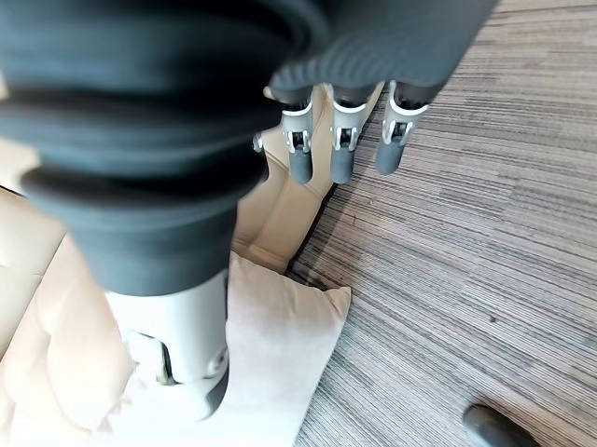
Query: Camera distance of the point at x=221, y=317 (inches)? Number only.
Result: 3.2
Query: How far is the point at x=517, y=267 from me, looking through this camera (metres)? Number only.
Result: 0.522
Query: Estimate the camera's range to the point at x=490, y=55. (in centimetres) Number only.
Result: 64.7
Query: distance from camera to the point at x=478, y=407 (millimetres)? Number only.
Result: 504
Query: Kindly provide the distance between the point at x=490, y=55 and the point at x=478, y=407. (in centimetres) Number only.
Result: 71.9
